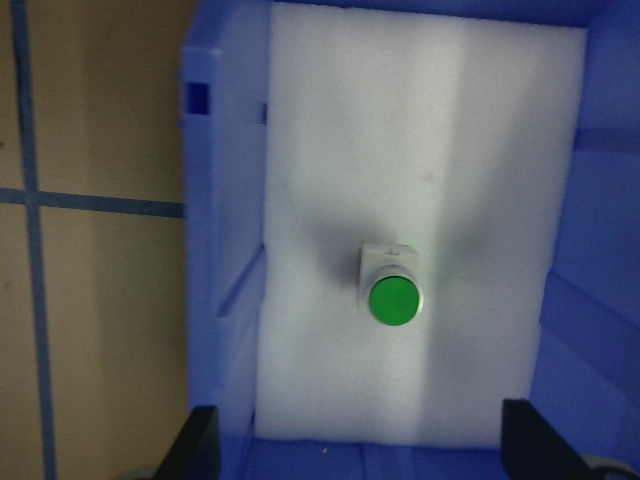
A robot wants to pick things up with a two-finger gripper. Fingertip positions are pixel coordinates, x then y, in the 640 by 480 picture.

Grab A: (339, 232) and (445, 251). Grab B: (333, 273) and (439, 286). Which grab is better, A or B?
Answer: B

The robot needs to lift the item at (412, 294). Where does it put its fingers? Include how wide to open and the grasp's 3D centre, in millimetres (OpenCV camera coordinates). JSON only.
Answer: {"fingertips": [[341, 276], [433, 282]], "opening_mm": 57, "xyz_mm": [39, 25, 286]}

